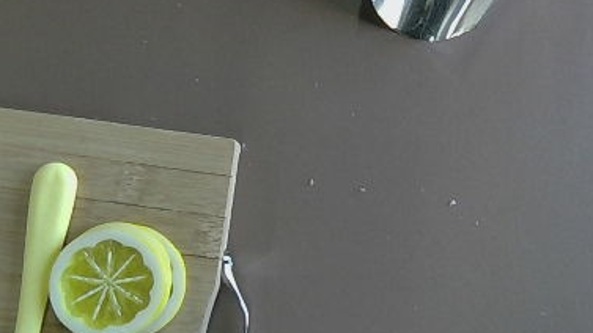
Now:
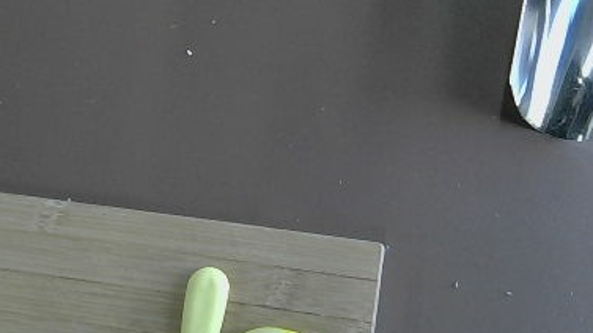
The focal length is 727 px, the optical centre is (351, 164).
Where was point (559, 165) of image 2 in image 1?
[414, 66]
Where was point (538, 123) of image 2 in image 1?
[394, 23]
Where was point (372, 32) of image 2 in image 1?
out of view
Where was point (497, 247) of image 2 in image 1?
[352, 145]
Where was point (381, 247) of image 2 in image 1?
[235, 144]
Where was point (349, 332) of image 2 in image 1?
[201, 226]
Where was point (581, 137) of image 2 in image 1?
[432, 38]
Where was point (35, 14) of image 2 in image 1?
out of view
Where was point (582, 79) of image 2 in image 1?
out of view
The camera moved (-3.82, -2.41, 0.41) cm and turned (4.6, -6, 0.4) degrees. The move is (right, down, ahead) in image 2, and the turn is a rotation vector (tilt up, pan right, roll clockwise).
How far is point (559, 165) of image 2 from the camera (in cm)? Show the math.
In image 1: (414, 66)
Lens distortion: small
Without the rotation = (414, 66) rotated by (-4.6, 6, -0.4) degrees = (490, 123)
Disparity in x = 490 − 559 = -69 px
Pixels from centre = 490 − 351 = 139 px
Depth = (focal length × move right − pixels from centre × move ahead) ÷ disparity = (727 × (-3.82) − 139 × 0.41) ÷ (-69) = (-2777.14 − 56.99) ÷ (-69) = -2834.13 ÷ (-69) = 41.1 cm
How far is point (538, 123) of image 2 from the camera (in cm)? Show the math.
In image 1: (394, 23)
Lens distortion: small
Without the rotation = (394, 23) rotated by (-4.6, 6, -0.4) degrees = (469, 81)
Disparity in x = 469 − 538 = -69 px
Pixels from centre = 469 − 351 = 118 px
Depth = (focal length × move right − pixels from centre × move ahead) ÷ disparity = (727 × (-3.82) − 118 × 0.41) ÷ (-69) = (-2777.14 − 48.38) ÷ (-69) = -2825.52 ÷ (-69) = 40.9 cm
